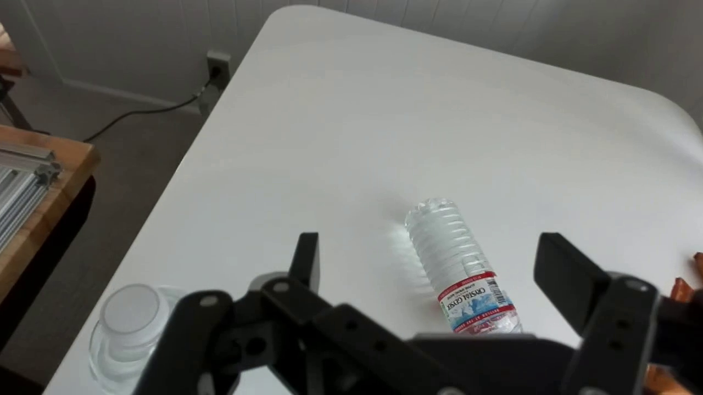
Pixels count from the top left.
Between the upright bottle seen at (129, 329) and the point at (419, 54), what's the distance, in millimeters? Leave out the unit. 657
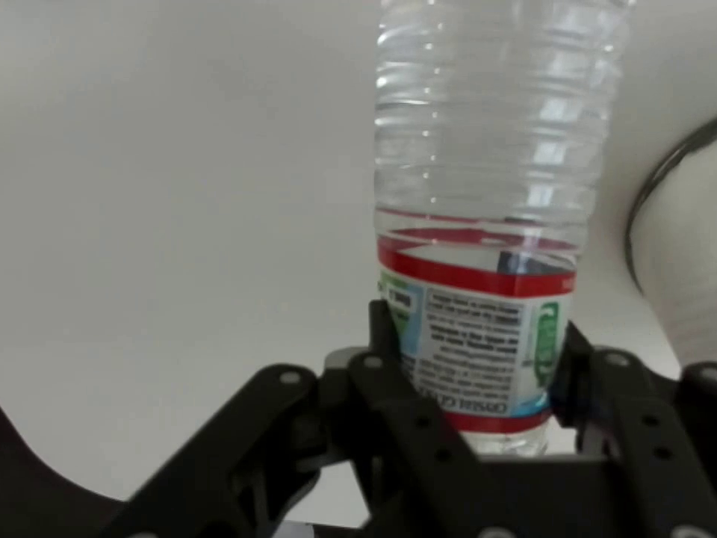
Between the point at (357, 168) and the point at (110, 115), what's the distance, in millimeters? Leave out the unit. 130
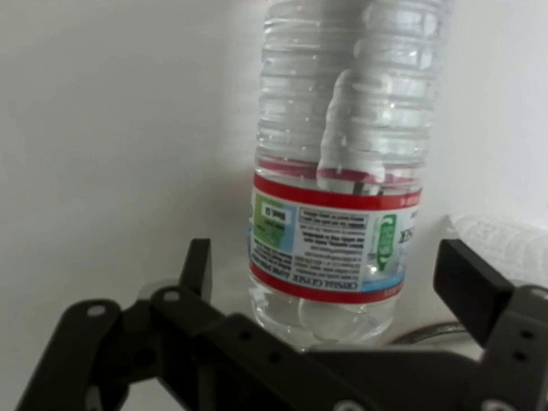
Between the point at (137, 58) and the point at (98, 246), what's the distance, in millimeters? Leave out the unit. 93
